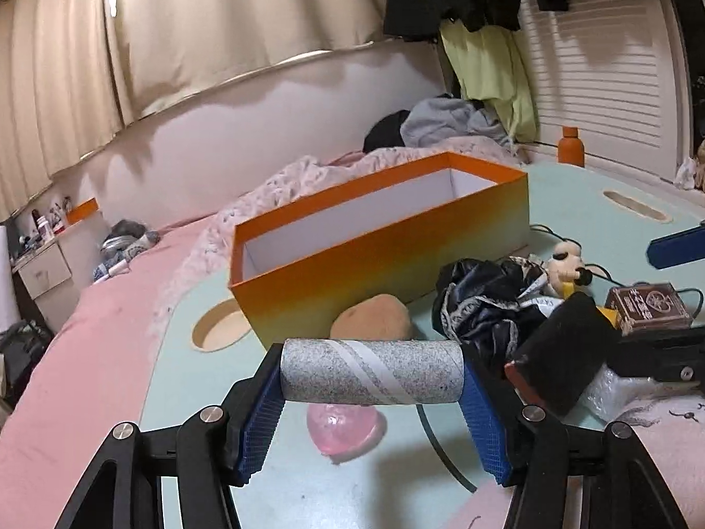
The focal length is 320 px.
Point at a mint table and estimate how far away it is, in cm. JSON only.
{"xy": [319, 504], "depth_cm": 12.6}
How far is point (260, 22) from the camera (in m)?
1.02
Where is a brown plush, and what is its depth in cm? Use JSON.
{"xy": [372, 319], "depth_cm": 19.8}
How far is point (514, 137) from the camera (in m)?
0.97
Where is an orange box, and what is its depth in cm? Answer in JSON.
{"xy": [387, 254], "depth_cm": 21.2}
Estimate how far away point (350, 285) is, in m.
0.21
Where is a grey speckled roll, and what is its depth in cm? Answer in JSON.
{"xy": [372, 372], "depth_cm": 10.5}
